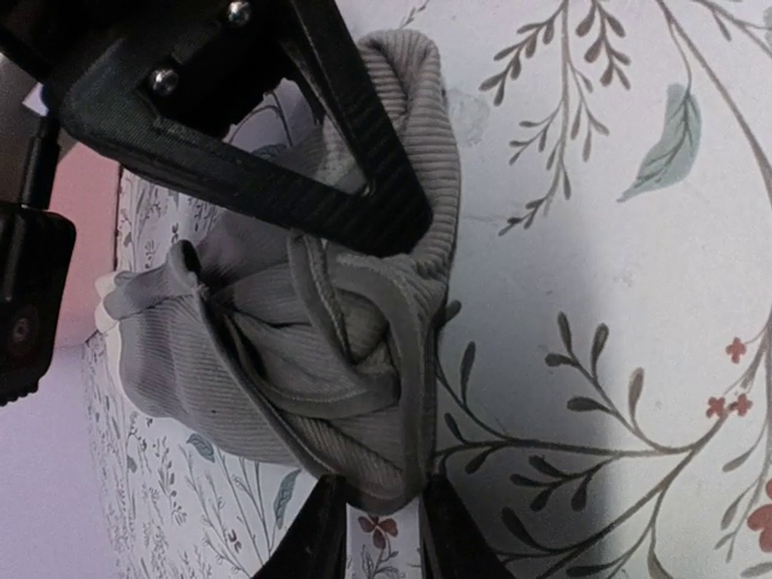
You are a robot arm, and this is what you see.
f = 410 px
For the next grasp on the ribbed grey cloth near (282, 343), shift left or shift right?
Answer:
left
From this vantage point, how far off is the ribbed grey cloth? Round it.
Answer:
approx. 11 cm
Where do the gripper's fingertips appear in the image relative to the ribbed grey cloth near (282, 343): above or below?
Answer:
below
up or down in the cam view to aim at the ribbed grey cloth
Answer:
up
